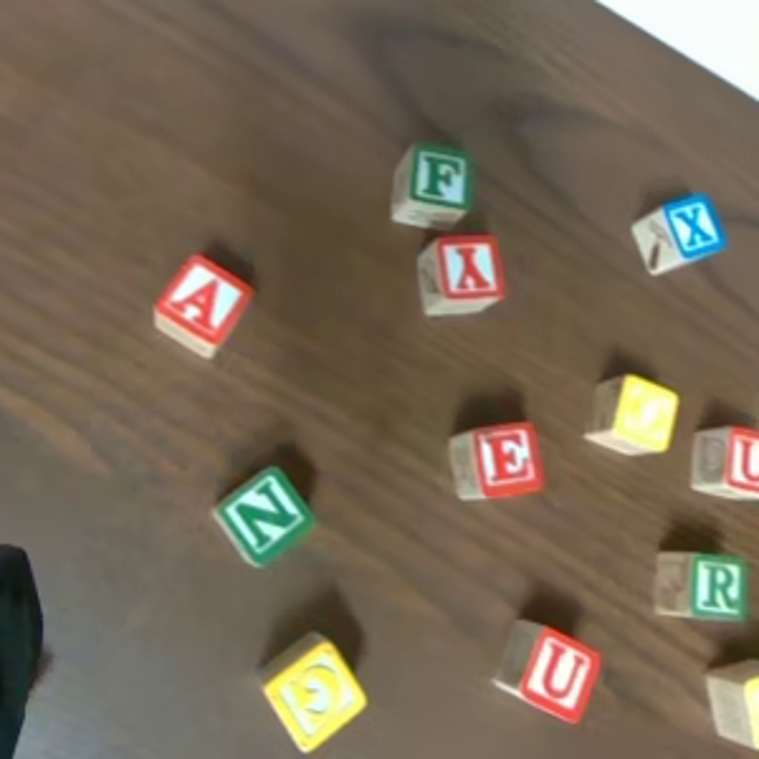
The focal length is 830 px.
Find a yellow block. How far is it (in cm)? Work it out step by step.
Location: (643, 418)
Endpoints: (637, 447), (653, 386)
Apparent size = sqrt((653 - 637)**2 + (447 - 386)**2) = 63 px
Real size ~ 3.0 cm
Depth = focal length * real size / apparent size = 830 * 3.0 / 63 = 39.5 cm
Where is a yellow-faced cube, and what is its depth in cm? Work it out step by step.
Location: (312, 686)
Endpoints: (276, 715), (348, 667)
Apparent size = sqrt((348 - 276)**2 + (715 - 667)**2) = 87 px
Real size ~ 3.2 cm
Depth = focal length * real size / apparent size = 830 * 3.2 / 87 = 30.5 cm
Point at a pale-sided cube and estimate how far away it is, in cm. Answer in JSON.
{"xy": [757, 694], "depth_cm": 37.3}
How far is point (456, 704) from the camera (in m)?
0.362
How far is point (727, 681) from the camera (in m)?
0.385
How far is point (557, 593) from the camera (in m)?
0.388
